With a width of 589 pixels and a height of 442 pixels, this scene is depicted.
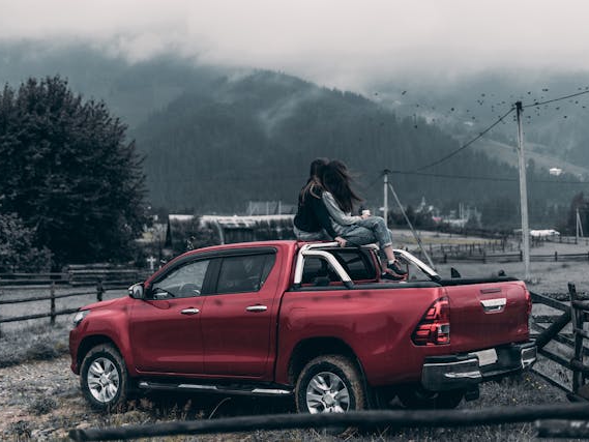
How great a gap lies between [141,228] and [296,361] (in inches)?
1521

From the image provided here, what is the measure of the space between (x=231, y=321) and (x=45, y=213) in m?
33.8

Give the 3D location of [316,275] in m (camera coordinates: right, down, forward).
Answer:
(0.23, 0.58, 7.71)

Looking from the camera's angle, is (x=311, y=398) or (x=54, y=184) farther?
(x=54, y=184)

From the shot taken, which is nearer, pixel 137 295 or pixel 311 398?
pixel 311 398

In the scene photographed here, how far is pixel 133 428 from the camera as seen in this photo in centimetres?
315

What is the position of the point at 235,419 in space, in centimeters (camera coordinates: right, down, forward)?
(-24, 81, 299)

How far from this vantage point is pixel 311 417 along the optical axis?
2.79 m

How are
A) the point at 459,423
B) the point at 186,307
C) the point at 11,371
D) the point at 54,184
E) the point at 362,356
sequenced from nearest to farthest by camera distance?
the point at 459,423
the point at 362,356
the point at 186,307
the point at 11,371
the point at 54,184

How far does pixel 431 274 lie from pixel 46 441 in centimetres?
414

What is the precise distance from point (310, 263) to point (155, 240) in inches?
2302

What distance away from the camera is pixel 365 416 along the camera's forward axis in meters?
2.66

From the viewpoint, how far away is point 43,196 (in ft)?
127

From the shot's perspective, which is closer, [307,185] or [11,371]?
[307,185]

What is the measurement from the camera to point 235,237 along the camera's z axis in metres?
57.7

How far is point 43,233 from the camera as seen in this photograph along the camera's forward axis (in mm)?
39816

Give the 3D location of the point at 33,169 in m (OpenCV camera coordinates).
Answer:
(-13.89, -2.76, 38.94)

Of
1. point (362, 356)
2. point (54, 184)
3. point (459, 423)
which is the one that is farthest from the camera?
point (54, 184)

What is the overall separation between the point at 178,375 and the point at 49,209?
110 ft

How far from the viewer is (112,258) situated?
4301 cm

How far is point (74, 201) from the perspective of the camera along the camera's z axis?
39.8 metres

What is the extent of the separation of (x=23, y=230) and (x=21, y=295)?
4.68 meters

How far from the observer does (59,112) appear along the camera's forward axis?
41281mm
